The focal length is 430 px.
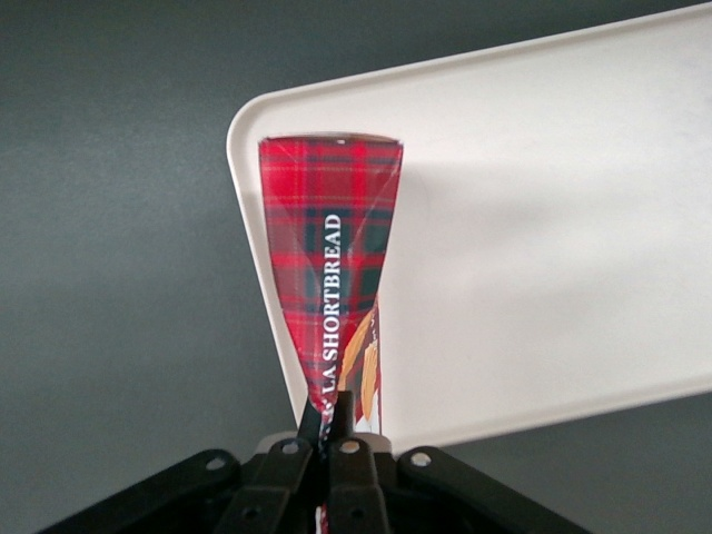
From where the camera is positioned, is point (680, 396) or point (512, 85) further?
point (680, 396)

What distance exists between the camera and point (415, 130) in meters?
0.287

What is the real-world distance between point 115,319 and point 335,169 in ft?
0.872

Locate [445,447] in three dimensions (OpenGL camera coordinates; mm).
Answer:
(68, -138, -338)

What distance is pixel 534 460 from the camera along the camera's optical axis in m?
0.345

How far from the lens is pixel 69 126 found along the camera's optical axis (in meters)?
0.281

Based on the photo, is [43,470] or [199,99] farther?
[43,470]

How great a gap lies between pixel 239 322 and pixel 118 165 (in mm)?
133

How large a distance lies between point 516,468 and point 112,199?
36.4cm

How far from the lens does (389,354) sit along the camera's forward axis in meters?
0.318

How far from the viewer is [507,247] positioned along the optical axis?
1.002 ft

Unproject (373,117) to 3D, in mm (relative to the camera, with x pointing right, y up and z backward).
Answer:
(9, 102, -284)

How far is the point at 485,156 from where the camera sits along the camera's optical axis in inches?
11.48

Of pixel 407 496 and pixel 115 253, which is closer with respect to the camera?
pixel 407 496

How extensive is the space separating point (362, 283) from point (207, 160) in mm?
211

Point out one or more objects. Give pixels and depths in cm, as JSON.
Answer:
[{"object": "cream-white tray", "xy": [534, 223], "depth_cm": 30.2}, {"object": "red cookie box", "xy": [333, 256], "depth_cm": 11.7}]

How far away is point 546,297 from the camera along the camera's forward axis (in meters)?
0.314

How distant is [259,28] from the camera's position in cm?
27.2
